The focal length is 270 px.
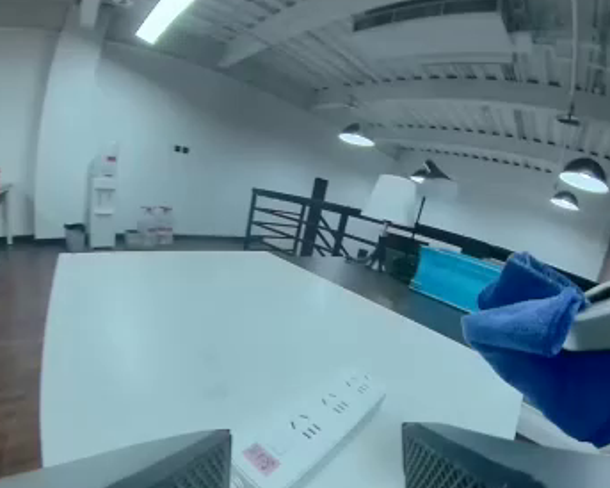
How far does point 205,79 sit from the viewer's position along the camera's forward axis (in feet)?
11.75

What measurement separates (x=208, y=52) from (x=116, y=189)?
2.31 metres

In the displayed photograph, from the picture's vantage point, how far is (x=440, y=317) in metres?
0.61

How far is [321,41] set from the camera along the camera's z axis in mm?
3066

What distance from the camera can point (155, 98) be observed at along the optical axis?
3229 millimetres

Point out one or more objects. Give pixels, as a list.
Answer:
- cloth (593, 394)

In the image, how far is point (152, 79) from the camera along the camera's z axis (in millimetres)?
3132

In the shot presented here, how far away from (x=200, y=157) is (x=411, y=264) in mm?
3615

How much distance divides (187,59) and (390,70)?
2.77m

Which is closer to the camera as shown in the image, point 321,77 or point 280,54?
point 280,54

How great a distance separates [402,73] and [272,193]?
2.48 meters

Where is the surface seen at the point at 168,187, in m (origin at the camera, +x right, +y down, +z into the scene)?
(-1.939, -0.843, 3.621)

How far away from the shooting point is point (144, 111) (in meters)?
3.18

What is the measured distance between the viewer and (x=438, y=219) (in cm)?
498.7

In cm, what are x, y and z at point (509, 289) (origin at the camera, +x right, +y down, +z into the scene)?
(14.7, 2.8, 16.3)

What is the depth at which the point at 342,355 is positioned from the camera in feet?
1.17

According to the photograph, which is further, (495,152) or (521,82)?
(495,152)

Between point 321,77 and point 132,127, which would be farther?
point 321,77
